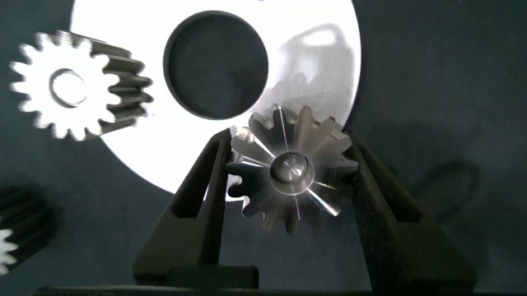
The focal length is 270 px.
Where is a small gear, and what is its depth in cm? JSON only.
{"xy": [290, 164], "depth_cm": 10.1}
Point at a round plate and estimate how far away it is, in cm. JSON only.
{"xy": [306, 29], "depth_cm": 12.6}
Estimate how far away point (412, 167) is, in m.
0.146
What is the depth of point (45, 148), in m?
0.148
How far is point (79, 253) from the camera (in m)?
0.163
